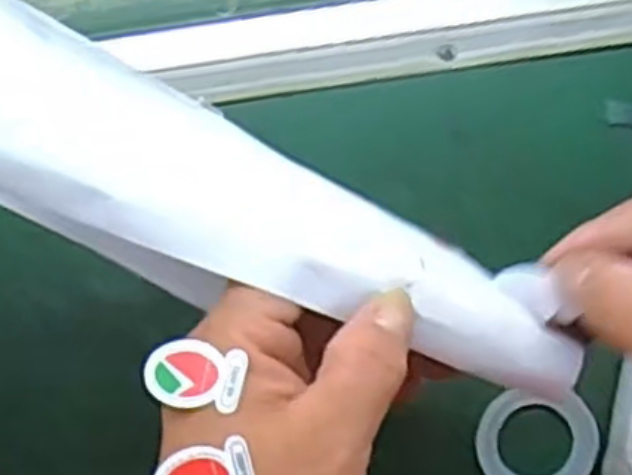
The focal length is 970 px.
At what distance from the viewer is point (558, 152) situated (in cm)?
50.1

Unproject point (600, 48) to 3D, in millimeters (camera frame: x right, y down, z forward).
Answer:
(140, -93, 493)

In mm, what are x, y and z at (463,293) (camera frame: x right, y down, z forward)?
(46, 18, 308)

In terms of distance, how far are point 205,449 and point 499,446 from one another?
26.2cm

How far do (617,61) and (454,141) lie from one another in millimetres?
89

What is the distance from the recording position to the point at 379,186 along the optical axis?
489mm

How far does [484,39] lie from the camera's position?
50.1cm

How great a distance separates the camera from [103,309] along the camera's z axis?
507mm

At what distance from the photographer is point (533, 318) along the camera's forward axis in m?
0.312

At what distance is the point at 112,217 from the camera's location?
275 mm

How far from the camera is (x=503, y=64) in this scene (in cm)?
49.8

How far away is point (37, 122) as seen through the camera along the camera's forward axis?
280mm

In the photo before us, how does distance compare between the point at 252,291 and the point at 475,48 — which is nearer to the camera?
the point at 252,291

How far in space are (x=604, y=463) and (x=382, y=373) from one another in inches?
9.81

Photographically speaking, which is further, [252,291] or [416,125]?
[416,125]

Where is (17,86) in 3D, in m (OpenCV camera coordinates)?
(-0.088, -0.044, 0.282)

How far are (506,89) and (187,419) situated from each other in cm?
29.2

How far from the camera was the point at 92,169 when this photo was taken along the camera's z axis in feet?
0.915

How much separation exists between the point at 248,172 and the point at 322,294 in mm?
47

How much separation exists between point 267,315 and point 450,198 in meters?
0.234

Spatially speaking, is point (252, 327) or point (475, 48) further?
point (475, 48)
